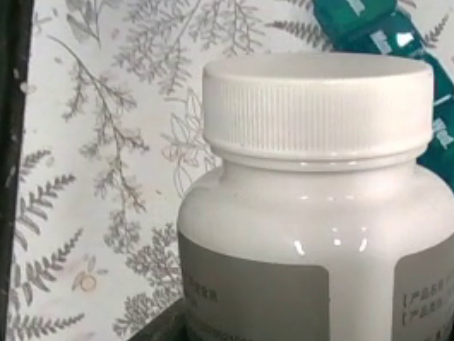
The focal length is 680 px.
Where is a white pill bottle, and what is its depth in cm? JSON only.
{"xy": [319, 237], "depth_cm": 9.9}
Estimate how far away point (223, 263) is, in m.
0.104
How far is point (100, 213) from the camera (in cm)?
33.9
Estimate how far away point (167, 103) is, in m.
0.357
